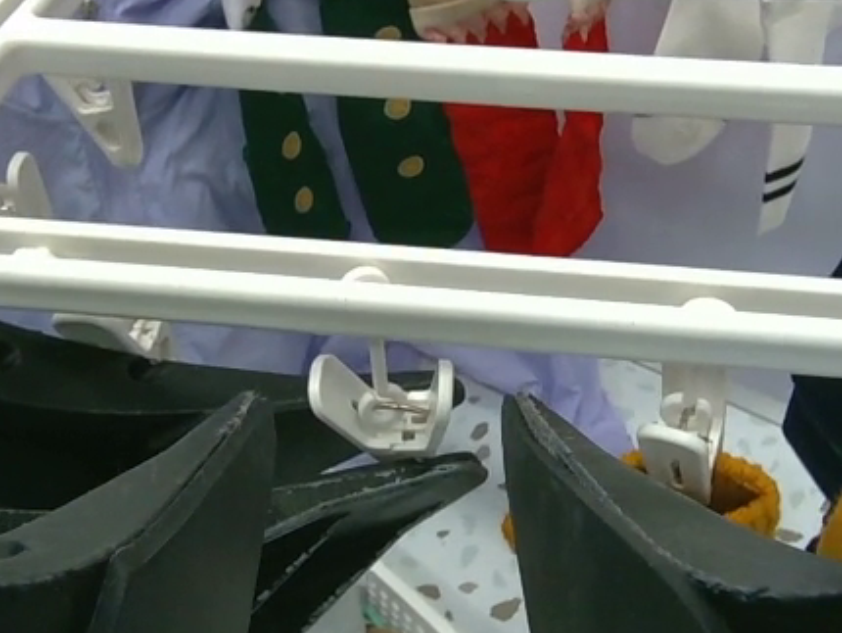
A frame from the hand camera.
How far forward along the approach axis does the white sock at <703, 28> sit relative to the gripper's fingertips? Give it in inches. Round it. approximately 13 in
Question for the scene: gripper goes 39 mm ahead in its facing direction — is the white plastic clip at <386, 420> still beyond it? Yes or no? no
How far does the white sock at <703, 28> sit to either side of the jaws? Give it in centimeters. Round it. right: 18 cm
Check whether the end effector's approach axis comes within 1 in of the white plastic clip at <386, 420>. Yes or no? no
